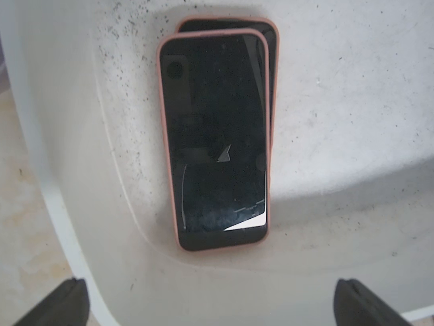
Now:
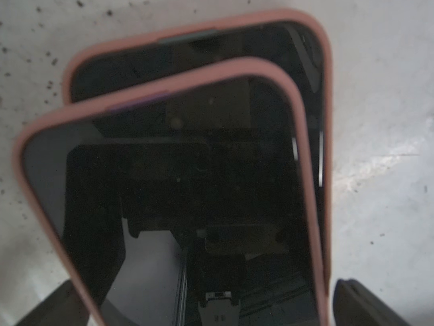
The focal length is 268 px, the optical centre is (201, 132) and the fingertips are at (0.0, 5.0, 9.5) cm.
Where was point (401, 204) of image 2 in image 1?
[305, 121]
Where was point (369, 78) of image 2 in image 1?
[293, 57]
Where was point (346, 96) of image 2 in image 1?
[284, 63]
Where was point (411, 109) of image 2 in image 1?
[310, 74]
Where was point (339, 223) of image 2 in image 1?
[278, 126]
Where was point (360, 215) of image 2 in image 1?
[288, 124]
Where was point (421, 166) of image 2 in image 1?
[313, 102]
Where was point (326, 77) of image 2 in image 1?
[277, 47]
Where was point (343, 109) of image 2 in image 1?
[282, 69]
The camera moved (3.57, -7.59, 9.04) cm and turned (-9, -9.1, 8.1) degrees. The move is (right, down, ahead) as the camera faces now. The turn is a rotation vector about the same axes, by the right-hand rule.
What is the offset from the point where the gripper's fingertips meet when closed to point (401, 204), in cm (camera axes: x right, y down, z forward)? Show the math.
Match in image 1: (305, 121)
Lens distortion: small
Corrected for the turn = (305, 121) rotated by (9, 9.1, -8.1) degrees = (355, 56)
Shift in y = 56 - 204 = -148 px
Pixels from centre = 56 - 132 = -76 px
Depth = (focal length * move down - pixels from centre * move ahead) / shift = (268 * (-7.59) - (-76) * 9.04) / (-148) = (-2034.12 - (-687.04)) / (-148) = -1347.08 / (-148) = 9.1 cm
Right of the camera: about 6.8 cm
Down from the camera: about 2.2 cm
Offset = (right, down, depth) - fingertips = (6.8, 2.2, 9.1) - (0.0, 5.0, 9.5) = (6.8, -2.8, -0.4) cm
Between the fingers? no
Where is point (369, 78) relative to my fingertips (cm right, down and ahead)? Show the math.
Match in image 1: (293, 57)
Lens distortion: small, but non-square pixels can throw off triangulation
Depth: about 8.0 cm
Right of the camera = (x - centre x) * depth / focal length = (369 - 201) * 8.0 / 268 = 5.0 cm
Down from the camera = (y - centre y) * depth / focal length = (78 - 132) * 8.0 / 268 = -1.6 cm
Offset = (right, down, depth) - fingertips = (5.0, -1.6, 8.0) - (0.0, 5.0, 9.5) = (5.0, -6.6, -1.5) cm
Between the fingers? no
